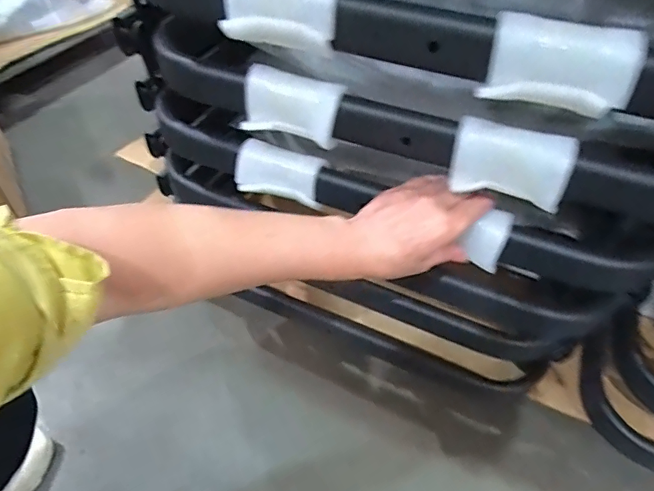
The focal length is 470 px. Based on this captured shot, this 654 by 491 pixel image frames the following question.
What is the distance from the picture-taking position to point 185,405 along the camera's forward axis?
70.6cm

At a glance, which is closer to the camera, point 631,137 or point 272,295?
point 631,137

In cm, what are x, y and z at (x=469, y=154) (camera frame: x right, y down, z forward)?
(10.7, -6.8, 35.1)

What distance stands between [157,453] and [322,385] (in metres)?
0.254

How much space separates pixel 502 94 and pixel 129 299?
0.872ft

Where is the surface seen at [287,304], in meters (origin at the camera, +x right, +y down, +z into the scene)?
(-0.054, 0.079, 0.628)

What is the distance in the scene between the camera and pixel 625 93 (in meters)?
0.275

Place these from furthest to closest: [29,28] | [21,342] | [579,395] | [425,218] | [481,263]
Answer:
[29,28] → [579,395] → [481,263] → [425,218] → [21,342]

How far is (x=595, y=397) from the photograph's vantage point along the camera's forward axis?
1.966ft

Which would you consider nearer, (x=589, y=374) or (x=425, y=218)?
(x=425, y=218)

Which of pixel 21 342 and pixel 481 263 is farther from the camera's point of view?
pixel 481 263

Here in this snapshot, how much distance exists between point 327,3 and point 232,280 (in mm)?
194

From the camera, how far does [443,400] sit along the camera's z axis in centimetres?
72.5

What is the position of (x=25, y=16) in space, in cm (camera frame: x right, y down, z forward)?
(-76.5, -58.0, 118.8)

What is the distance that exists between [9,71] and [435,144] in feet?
4.080

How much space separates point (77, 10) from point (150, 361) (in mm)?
1072

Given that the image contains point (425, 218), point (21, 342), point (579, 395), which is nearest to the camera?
point (21, 342)

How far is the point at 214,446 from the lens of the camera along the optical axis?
673mm

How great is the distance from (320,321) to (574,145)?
0.384 m

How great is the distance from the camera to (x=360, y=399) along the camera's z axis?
0.721m

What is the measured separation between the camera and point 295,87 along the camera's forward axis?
378mm

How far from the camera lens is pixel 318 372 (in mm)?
746

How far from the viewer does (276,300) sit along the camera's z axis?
0.633 m
